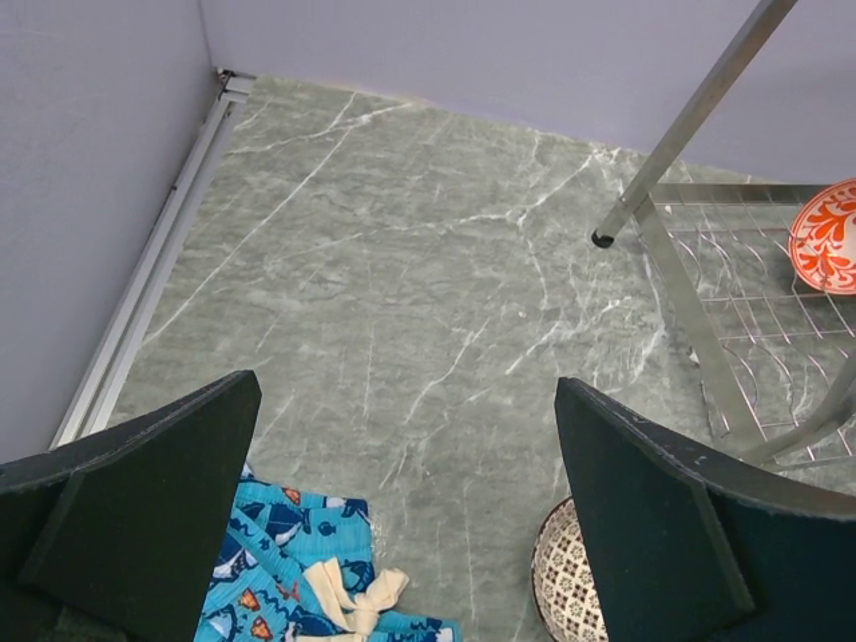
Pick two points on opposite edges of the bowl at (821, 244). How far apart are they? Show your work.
Actual size ≈ 10.3 cm
Edges: (821, 191), (821, 290)
Apparent size = 290 - 191 = 99 px
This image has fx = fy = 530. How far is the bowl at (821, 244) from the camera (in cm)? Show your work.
Depth = focal length · actual size / apparent size = 530 · 10.3 / 99 = 55.1 cm
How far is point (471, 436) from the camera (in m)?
0.435
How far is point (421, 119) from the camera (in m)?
0.618
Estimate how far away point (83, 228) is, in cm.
40.7
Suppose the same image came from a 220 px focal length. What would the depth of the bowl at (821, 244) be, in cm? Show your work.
Depth = focal length · actual size / apparent size = 220 · 10.3 / 99 = 22.9 cm
